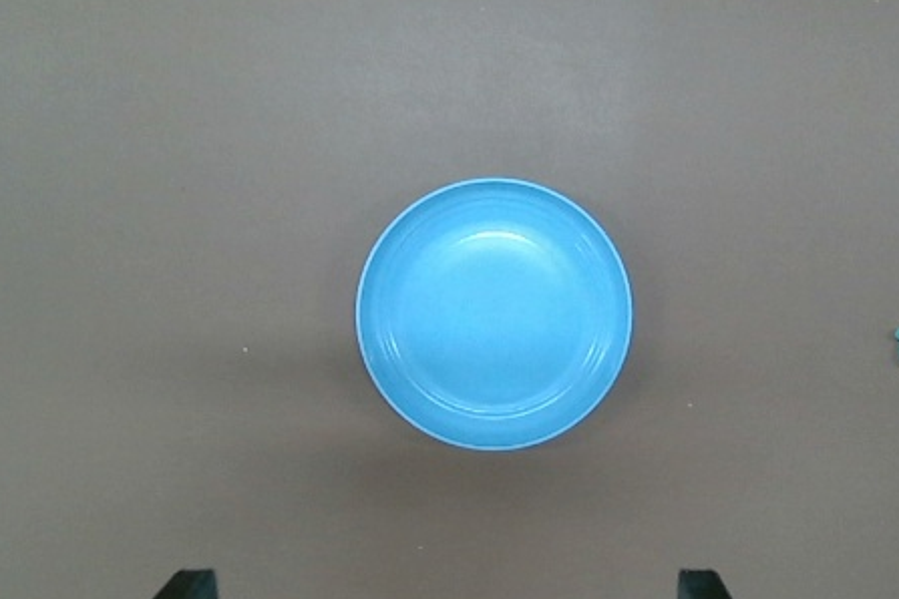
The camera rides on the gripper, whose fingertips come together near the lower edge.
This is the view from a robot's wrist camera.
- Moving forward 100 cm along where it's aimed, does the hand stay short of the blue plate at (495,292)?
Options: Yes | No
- No
